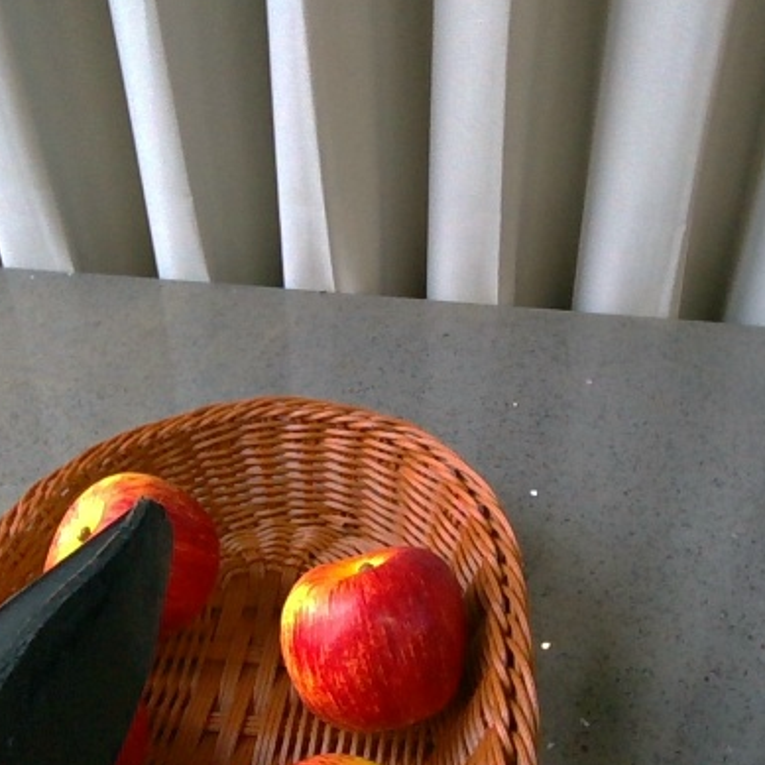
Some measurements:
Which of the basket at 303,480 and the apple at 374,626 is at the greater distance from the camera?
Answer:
The farther one is the basket.
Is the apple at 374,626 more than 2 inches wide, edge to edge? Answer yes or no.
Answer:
yes
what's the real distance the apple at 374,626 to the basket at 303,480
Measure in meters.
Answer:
roughly 0.160 meters
